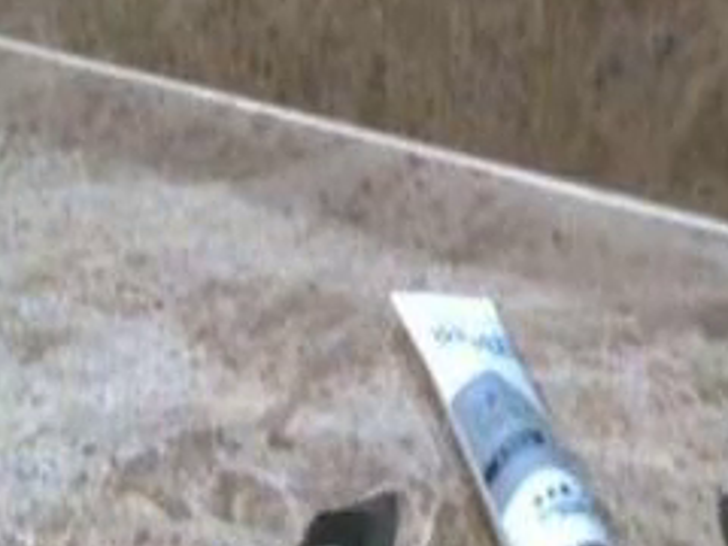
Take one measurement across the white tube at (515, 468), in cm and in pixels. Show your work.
Real size ~ 2.2 cm
Edge pixels: (479, 484), (566, 446)
Size in the image = sqrt((566 - 479)**2 + (484 - 446)**2) = 95 px
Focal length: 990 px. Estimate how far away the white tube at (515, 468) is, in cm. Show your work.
Distance = focal length * real size / size in the image = 990 * 2.2 / 95 = 22.9 cm
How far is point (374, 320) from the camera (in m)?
0.31
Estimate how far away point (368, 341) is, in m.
0.30
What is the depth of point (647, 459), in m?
0.26
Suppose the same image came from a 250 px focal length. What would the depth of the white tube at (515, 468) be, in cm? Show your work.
Distance = focal length * real size / size in the image = 250 * 2.2 / 95 = 5.8 cm
